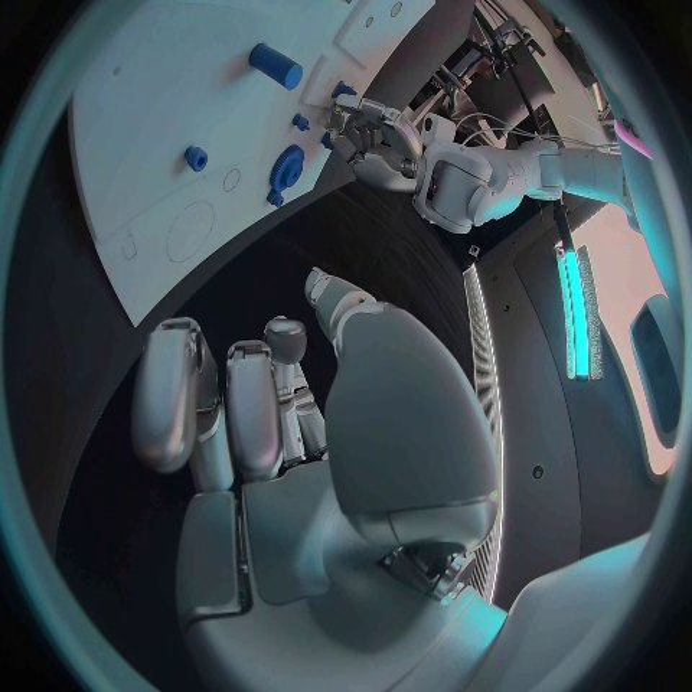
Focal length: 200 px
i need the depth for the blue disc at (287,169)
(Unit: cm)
Roughly 21.9 cm
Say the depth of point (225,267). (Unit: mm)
Roughly 291 mm
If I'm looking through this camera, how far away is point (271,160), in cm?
Roughly 19.4 cm
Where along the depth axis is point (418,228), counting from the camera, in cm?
Roughly 195.8 cm
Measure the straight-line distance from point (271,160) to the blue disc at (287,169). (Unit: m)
Roughly 0.030 m
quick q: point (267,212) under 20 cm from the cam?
No
